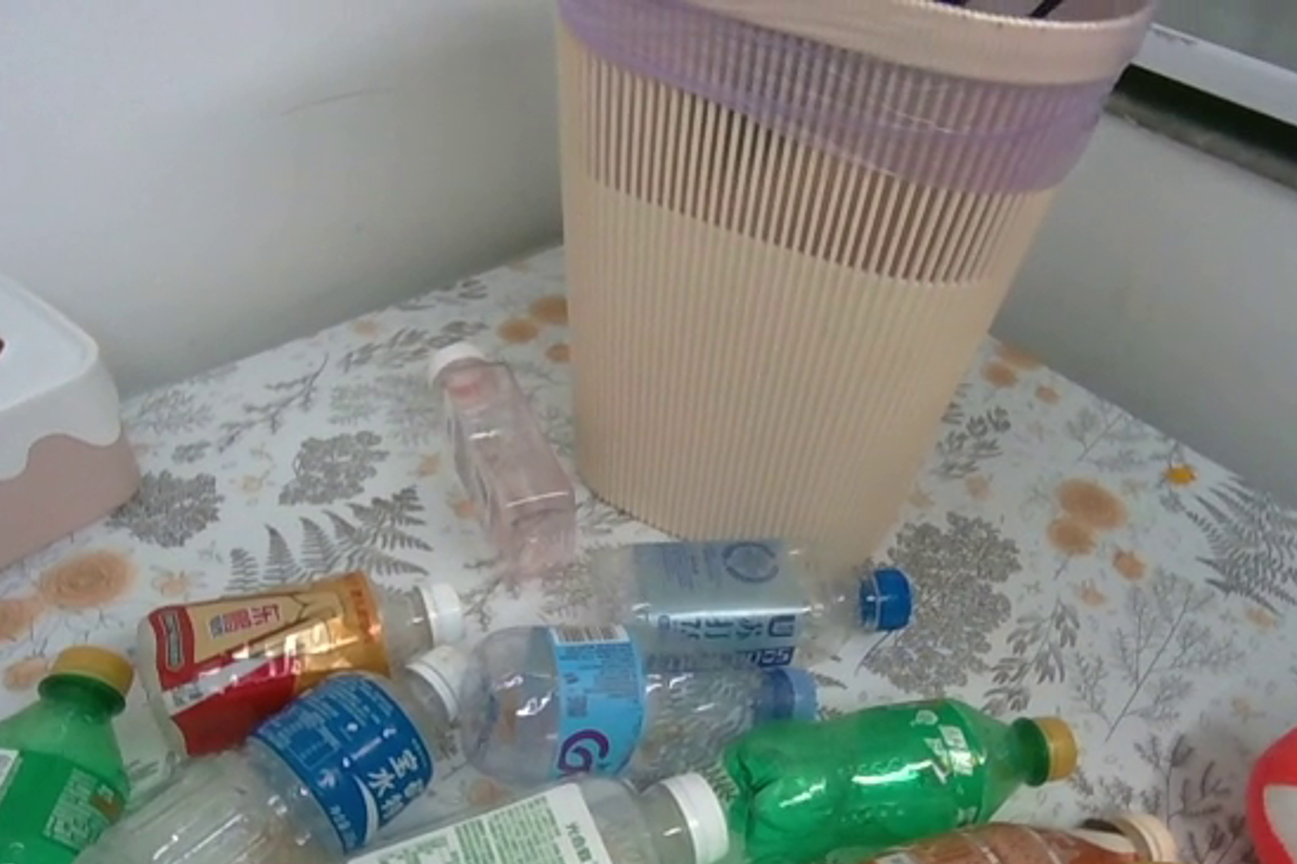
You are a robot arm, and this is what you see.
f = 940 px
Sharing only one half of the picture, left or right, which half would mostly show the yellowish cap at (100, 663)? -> Left
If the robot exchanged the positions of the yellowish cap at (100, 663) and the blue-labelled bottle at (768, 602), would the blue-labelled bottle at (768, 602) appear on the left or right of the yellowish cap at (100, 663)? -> Left
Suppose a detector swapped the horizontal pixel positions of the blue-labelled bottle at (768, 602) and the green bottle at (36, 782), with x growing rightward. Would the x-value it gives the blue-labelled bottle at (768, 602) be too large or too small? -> Too small
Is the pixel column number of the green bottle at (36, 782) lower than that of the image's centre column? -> Yes
